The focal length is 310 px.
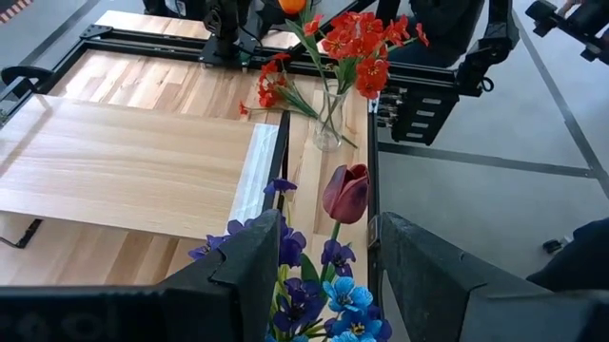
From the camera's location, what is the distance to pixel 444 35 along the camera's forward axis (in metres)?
1.465

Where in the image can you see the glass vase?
(327, 123)

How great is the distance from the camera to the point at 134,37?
806 mm

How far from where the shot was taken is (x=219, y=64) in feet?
2.496

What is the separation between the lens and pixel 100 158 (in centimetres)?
41.8

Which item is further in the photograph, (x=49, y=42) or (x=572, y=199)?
(x=49, y=42)

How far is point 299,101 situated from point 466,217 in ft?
4.183

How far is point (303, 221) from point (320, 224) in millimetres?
31

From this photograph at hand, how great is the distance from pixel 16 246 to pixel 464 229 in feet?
5.392

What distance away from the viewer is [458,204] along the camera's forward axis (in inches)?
63.69

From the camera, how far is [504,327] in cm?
5.2

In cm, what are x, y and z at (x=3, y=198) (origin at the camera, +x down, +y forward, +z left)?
(3.1, 37.5, 37.2)

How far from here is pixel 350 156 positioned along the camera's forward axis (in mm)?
640

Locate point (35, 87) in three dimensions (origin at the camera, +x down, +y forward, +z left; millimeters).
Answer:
(-189, 673, 599)

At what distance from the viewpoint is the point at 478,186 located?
1689 mm

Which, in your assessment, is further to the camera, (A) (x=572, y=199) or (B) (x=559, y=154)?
(B) (x=559, y=154)

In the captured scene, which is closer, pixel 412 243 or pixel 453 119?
pixel 412 243

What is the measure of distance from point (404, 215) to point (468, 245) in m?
0.328
